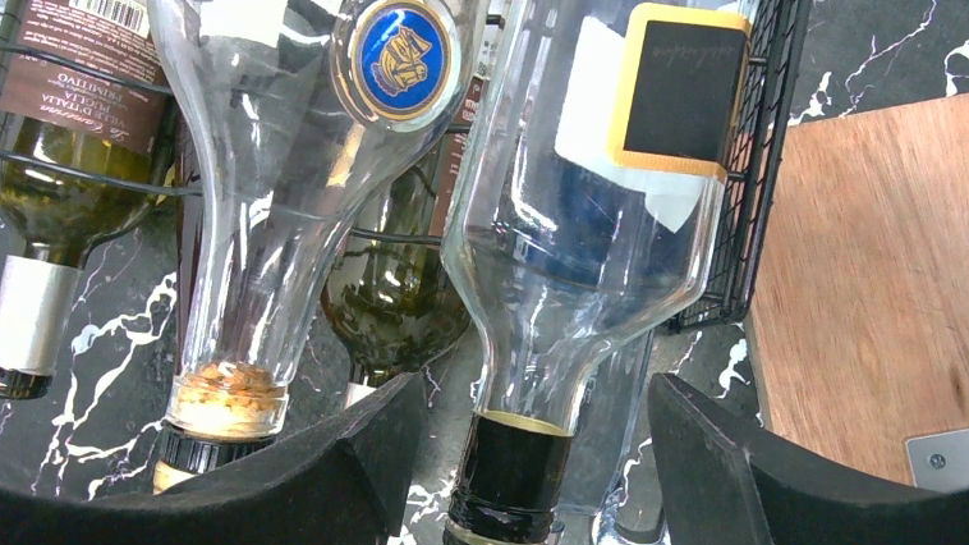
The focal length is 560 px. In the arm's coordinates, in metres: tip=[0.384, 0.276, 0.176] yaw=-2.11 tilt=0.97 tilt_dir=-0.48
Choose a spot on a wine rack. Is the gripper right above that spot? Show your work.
Wine rack: pixel (779, 31)
Spot straight below the gripper: (534, 383)
Gap right in the picture: about 0.079 m
Gap up in the picture: about 0.115 m
Picture right, in the arm's axes = (cos(yaw), sin(yaw)) = (cos(-2.11), sin(-2.11)) = (-0.513, -0.858)
Picture up, in the arm's axes = (-sin(yaw), cos(yaw)) = (0.858, -0.513)
Move = gap right * picture right + gap up * picture up = 0.079 * (-0.513, -0.858) + 0.115 * (0.858, -0.513) = (0.058, -0.127) m
New position = tip + move = (0.384, 0.276) + (0.058, -0.127) = (0.442, 0.149) m
Distance to move = sqrt(0.058^2 + (-0.127)^2) = 0.140 m
Lined up (within 0.02 m)? 0.140 >= 0.02, so no
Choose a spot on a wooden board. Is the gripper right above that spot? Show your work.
Wooden board: pixel (914, 335)
Spot straight below the gripper: (534, 383)
Gap right in the picture: about 0.184 m
Gap up in the picture: about 0.019 m
Picture right, in the arm's axes = (cos(yaw), sin(yaw)) = (cos(-2.11), sin(-2.11)) = (-0.513, -0.858)
Picture up, in the arm's axes = (-sin(yaw), cos(yaw)) = (0.858, -0.513)
Move = gap right * picture right + gap up * picture up = 0.184 * (-0.513, -0.858) + 0.019 * (0.858, -0.513) = (-0.078, -0.168) m
New position = tip + move = (0.384, 0.276) + (-0.078, -0.168) = (0.306, 0.108) m
Distance to move = sqrt((-0.078)^2 + (-0.168)^2) = 0.185 m
Lined up (within 0.02 m)? 0.185 >= 0.02, so no
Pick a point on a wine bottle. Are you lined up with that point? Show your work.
Wine bottle: pixel (87, 124)
Spot straight below the gripper: (534, 383)
Gap right in the picture: about -0.216 m
Gap up in the picture: about 0.117 m
Picture right, in the arm's axes = (cos(yaw), sin(yaw)) = (cos(-2.11), sin(-2.11)) = (-0.513, -0.858)
Picture up, in the arm's axes = (-sin(yaw), cos(yaw)) = (0.858, -0.513)
Move = gap right * picture right + gap up * picture up = -0.216 * (-0.513, -0.858) + 0.117 * (0.858, -0.513) = (0.211, 0.125) m
New position = tip + move = (0.384, 0.276) + (0.211, 0.125) = (0.595, 0.401) m
Distance to move = sqrt(0.211^2 + 0.125^2) = 0.245 m
Lined up (within 0.02 m)? 0.245 >= 0.02, so no
